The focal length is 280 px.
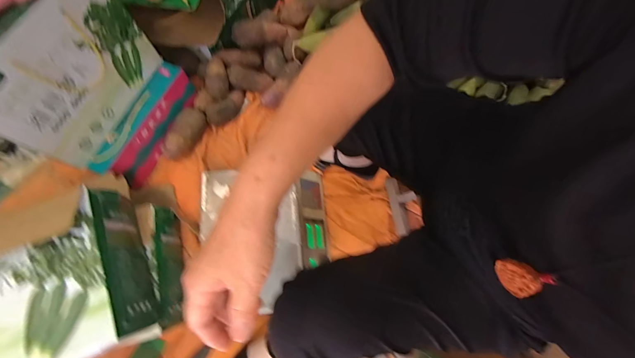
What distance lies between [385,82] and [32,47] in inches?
24.83

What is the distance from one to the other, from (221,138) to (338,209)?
0.400 metres

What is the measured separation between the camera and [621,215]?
0.555 feet

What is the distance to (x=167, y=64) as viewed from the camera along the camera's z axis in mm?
752

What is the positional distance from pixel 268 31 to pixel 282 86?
7.18 inches

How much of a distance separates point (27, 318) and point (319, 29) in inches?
38.73

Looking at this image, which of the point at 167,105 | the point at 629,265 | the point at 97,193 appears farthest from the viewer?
the point at 167,105

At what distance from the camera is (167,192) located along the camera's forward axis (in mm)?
781

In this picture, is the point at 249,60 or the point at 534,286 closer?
the point at 534,286

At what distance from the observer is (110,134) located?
683 millimetres

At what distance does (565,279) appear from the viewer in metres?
0.217

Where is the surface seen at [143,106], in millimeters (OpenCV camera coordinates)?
(-449, -188, 718)

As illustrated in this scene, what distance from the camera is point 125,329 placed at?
1.487 ft

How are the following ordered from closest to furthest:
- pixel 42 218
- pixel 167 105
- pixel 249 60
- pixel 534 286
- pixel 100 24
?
pixel 534 286
pixel 42 218
pixel 100 24
pixel 167 105
pixel 249 60

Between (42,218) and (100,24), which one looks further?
(100,24)

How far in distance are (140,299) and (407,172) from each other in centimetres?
53.9

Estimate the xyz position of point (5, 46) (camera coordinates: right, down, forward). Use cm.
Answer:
(-51.8, -22.0, 46.1)

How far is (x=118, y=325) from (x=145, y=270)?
14.7 centimetres

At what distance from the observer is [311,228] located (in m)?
0.706

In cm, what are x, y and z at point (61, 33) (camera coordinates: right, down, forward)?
(-47.9, -27.2, 52.0)

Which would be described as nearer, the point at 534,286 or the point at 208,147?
the point at 534,286

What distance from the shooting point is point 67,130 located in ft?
1.959

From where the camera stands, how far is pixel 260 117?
0.866 meters
